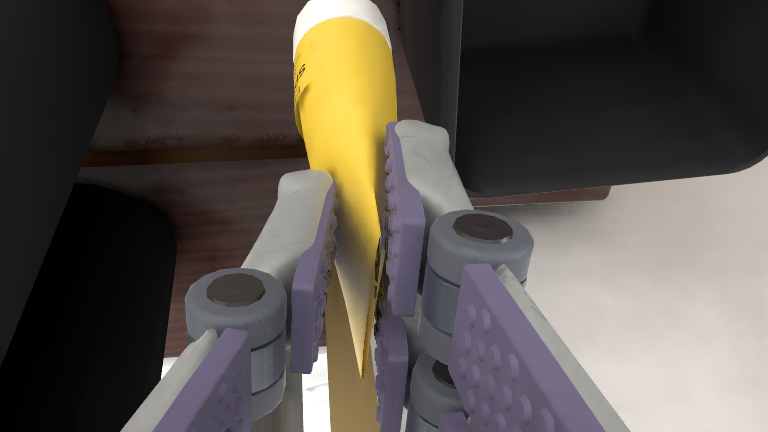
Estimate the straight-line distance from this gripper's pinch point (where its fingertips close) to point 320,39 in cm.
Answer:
7.7

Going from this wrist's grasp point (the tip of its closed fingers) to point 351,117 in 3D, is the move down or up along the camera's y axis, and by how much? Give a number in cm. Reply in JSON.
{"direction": "up", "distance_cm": 2.8}

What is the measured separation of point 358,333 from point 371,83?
6.3cm

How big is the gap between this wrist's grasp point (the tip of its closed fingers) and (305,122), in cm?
5.0

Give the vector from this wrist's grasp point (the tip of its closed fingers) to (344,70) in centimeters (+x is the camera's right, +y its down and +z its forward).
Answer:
(-0.5, -4.3, 3.0)

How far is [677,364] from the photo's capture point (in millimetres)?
406

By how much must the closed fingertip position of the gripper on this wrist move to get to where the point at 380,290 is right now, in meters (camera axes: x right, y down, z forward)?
(0.005, 0.010, 0.002)

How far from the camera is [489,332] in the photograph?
0.244ft

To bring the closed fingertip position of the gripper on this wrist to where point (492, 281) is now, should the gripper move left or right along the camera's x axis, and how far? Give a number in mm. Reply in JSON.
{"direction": "right", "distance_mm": 19}

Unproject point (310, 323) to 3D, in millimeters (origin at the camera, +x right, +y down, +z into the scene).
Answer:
(-12, 17, 101)

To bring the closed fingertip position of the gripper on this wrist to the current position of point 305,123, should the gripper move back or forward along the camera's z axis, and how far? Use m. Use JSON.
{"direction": "forward", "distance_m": 0.036}

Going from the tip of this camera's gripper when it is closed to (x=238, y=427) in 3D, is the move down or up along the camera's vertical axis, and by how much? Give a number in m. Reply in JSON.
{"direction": "down", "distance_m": 0.023}

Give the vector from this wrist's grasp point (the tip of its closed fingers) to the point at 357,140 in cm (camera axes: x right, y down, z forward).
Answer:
(0.0, -2.2, 0.3)

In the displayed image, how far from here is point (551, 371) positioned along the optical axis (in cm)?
6.4

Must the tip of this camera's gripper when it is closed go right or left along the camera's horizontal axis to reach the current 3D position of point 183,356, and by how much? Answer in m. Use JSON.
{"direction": "left", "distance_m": 0.022}

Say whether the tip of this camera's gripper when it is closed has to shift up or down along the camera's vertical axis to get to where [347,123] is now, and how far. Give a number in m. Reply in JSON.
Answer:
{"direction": "up", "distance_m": 0.027}

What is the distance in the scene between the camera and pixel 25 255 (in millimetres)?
230

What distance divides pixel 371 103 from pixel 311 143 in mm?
20

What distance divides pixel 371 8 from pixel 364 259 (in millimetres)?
113

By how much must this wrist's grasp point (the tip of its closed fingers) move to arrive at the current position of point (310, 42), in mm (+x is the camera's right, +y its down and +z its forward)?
(-16, -57, 54)
